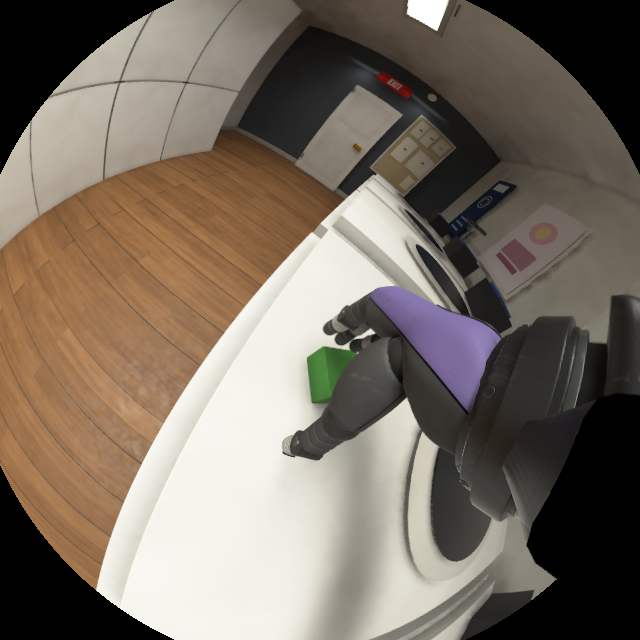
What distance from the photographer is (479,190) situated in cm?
242.1

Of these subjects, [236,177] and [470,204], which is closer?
[236,177]

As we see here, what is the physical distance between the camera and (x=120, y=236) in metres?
0.906

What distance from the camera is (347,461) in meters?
0.204

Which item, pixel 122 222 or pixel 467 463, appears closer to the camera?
pixel 467 463

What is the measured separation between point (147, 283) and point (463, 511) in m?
1.596

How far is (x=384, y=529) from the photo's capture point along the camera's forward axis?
0.169m

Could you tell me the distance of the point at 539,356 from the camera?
28 millimetres

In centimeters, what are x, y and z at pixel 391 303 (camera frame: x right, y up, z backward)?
(3.5, 0.8, -10.0)

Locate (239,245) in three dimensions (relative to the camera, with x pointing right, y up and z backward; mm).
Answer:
(-632, 585, -1512)

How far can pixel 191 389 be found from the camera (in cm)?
19.6

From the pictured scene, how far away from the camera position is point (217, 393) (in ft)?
0.554

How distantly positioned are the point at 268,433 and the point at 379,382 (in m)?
0.148

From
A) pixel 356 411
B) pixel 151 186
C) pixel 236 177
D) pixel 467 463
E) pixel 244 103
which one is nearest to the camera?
pixel 467 463

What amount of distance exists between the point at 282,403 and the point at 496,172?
14.915 feet

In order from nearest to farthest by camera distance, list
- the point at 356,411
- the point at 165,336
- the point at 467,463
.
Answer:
the point at 467,463 < the point at 356,411 < the point at 165,336

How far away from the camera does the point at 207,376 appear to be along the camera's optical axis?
0.214 metres

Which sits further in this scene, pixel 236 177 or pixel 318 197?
pixel 318 197

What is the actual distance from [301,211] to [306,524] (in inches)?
107.17

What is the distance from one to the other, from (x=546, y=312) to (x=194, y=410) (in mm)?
1870

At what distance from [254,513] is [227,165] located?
3120 mm

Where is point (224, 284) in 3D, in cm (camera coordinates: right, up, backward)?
(-62.2, 23.1, -127.1)

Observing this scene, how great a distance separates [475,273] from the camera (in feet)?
5.873
